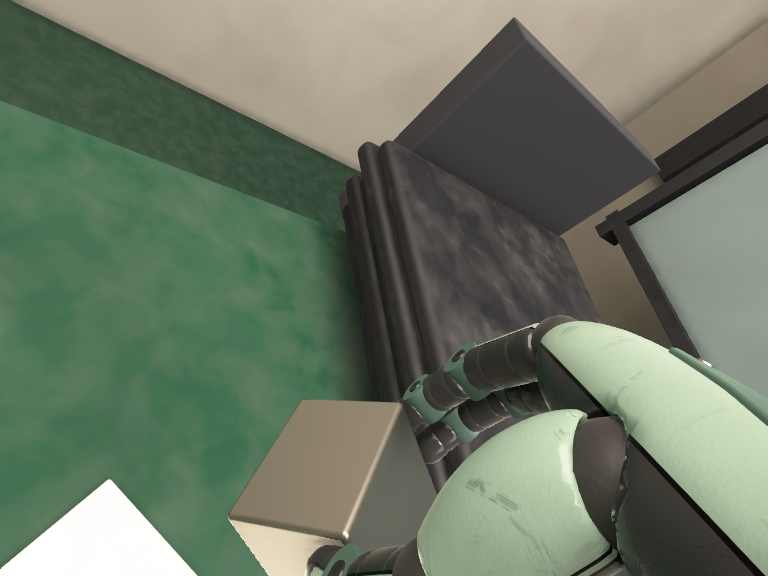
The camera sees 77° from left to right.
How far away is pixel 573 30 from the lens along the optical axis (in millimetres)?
1775

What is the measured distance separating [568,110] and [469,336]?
0.991 feet

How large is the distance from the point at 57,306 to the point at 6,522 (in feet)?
0.474

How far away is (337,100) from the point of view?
1859 millimetres

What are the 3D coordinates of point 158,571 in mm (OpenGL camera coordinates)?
(-145, -182, -310)

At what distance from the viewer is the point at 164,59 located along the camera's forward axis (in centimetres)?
161.2

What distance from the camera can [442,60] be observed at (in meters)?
1.789

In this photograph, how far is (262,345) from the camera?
1.489ft

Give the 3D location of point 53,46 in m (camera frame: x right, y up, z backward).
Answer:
(-0.966, 0.706, -1.410)

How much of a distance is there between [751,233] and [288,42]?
148.2 centimetres

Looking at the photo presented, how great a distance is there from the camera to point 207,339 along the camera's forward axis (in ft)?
1.375

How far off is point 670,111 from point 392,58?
1205mm

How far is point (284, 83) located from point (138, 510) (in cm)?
170.7

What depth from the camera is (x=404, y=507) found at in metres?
0.152

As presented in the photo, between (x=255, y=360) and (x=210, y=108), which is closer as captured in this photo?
(x=255, y=360)

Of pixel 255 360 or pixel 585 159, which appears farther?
pixel 585 159

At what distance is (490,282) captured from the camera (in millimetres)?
506

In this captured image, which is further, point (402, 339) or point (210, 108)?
point (210, 108)

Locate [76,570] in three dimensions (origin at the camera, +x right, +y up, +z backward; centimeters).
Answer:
(-18.1, -16.6, -28.4)

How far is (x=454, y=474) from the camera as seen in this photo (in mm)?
85

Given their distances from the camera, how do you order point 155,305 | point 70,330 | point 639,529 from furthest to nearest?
point 155,305
point 70,330
point 639,529

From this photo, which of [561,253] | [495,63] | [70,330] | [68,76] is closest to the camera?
[70,330]

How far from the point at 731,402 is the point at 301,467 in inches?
4.50
